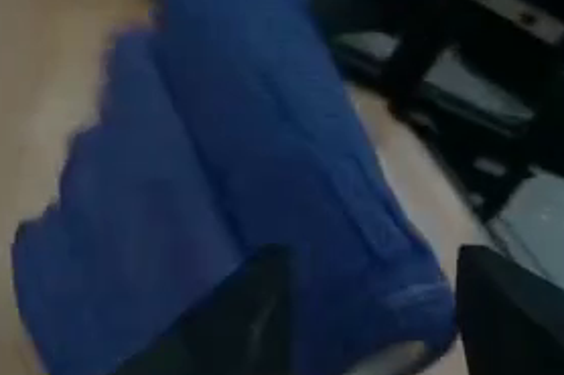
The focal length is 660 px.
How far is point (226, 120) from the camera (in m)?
0.157
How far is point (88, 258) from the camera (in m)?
0.167
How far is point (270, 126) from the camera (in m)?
0.152
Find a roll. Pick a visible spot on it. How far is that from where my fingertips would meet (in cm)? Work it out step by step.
Where the fingertips would meet: pixel (375, 274), depth ≈ 11.0 cm
Roll: pixel (250, 73), depth ≈ 16.0 cm
Ahead = object depth - fingertip depth = 16.0 - 11.0 = 5.0 cm
Right of the fingertips ≈ -2.6 cm
Down from the fingertips ≈ -4.0 cm
Straight-line distance = √(ahead² + right² + down²) = √(5.0² + (-2.6)² + (-4.0)²) = 6.9 cm
